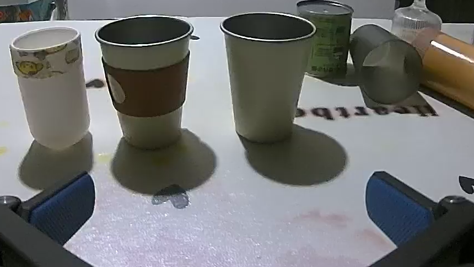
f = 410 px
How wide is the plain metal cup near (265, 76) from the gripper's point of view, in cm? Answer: 7 centimeters
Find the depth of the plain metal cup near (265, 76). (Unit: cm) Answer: 35 centimeters
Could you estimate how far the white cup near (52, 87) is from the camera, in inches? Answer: 13 inches
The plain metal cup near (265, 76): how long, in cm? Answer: 12 centimeters
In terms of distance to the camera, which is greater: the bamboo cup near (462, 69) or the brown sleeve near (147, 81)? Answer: The bamboo cup
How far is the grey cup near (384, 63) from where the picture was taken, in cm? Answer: 44 centimeters
